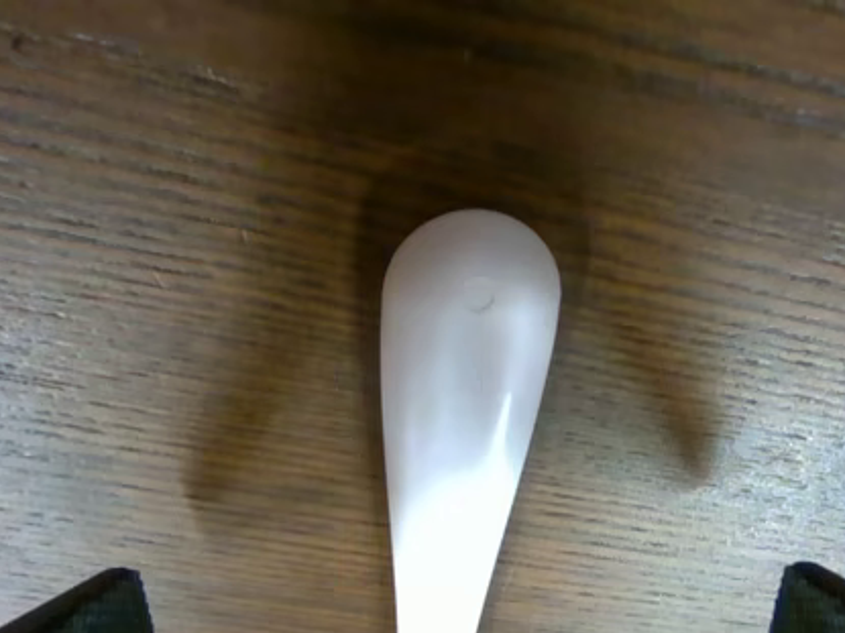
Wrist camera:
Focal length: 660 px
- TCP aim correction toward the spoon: 0.002 m to the right / 0.047 m up
